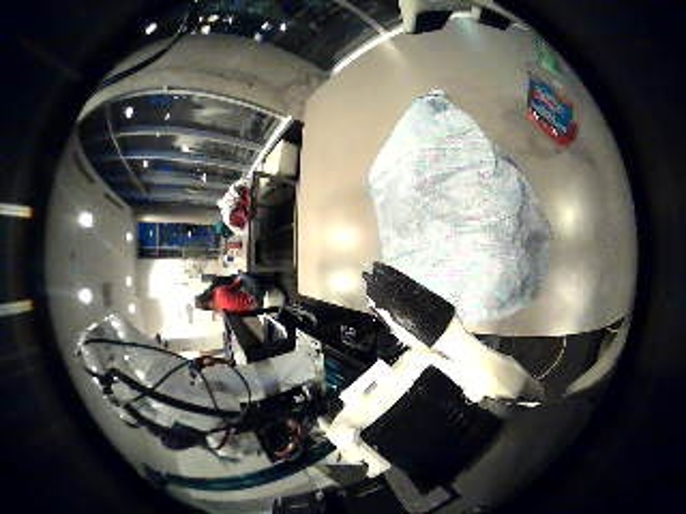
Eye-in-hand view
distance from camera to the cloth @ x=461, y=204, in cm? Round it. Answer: roughly 21 centimetres
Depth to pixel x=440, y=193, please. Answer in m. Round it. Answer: roughly 0.23 metres
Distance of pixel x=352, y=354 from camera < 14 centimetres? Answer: nope
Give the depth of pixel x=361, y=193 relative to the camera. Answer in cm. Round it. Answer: roughly 39 centimetres
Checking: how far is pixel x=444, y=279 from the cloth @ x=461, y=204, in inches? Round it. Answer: roughly 5 inches
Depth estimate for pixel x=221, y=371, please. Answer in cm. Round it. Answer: roughly 26 centimetres
